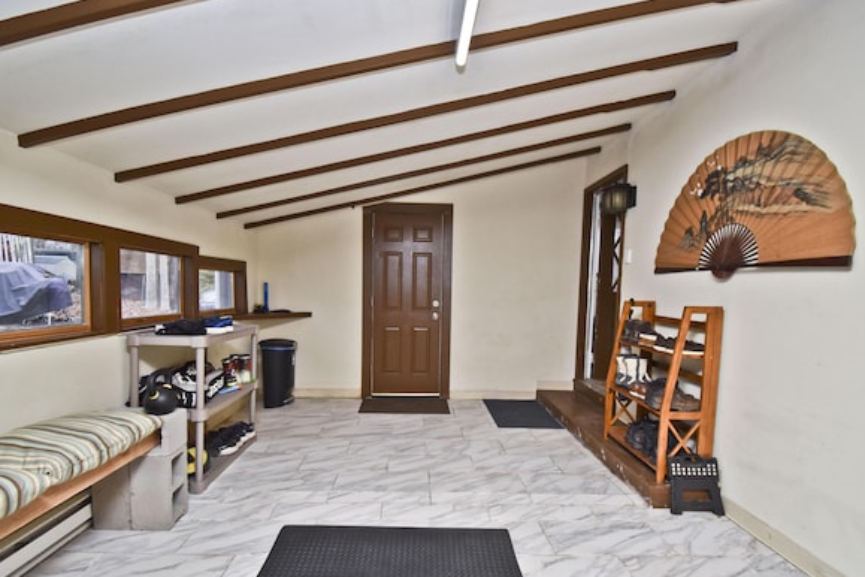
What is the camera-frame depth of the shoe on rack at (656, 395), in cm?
259.0
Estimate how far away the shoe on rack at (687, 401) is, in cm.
248.0
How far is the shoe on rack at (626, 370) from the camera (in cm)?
298.2
